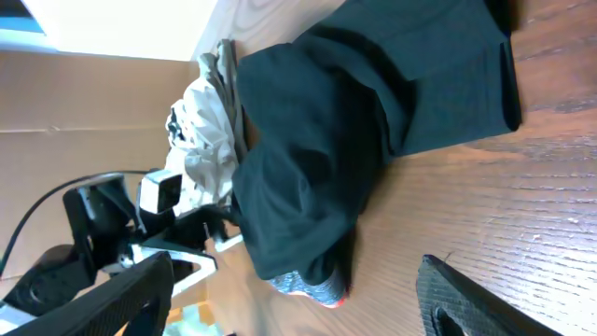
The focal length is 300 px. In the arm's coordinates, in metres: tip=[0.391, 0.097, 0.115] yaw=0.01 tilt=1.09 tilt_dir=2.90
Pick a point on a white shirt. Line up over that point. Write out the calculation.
White shirt: pixel (201, 122)
Where the gripper would land: (512, 213)
Error right in the image ≈ -0.431 m
Error up in the image ≈ 0.024 m
Image right, in the arm's axes = (cos(yaw), sin(yaw)) = (cos(0.01), sin(0.01)) = (1.000, 0.010)
Image up, in the arm's axes = (-sin(yaw), cos(yaw)) = (-0.010, 1.000)
Move = error right × image right + error up × image up = -0.431 × (1.000, 0.010) + 0.024 × (-0.010, 1.000) = (-0.431, 0.020) m
Target = tip + move = (0.391, 0.097) + (-0.431, 0.020) = (-0.040, 0.117) m
Distance to move = √((-0.431)² + 0.020²) = 0.431 m
Lined up before moving (within 0.02 m)? 0.431 ≥ 0.02, so no
